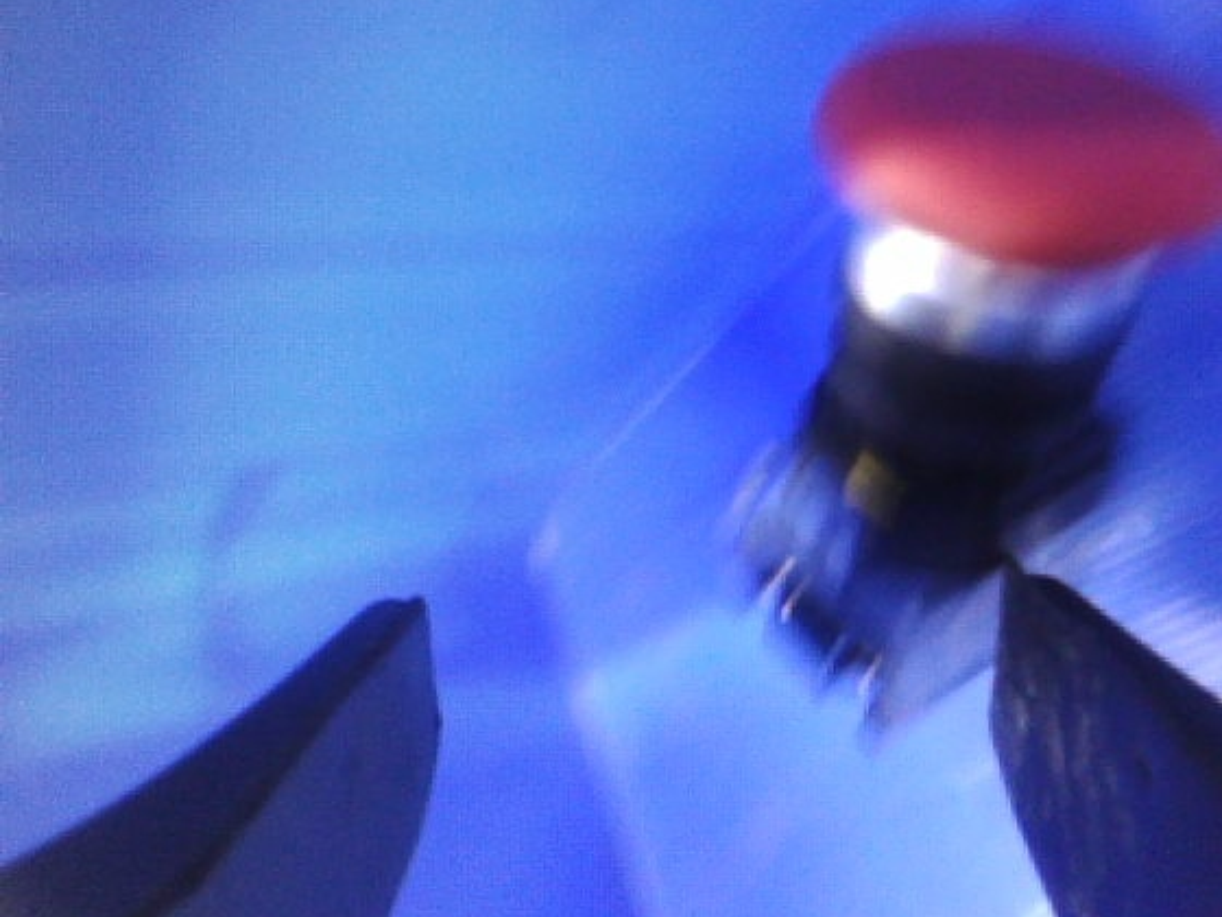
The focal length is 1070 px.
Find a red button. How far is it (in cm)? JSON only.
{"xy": [1035, 153], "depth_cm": 10.0}
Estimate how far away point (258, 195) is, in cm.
12.5
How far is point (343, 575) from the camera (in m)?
0.233
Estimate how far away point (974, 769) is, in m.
0.171
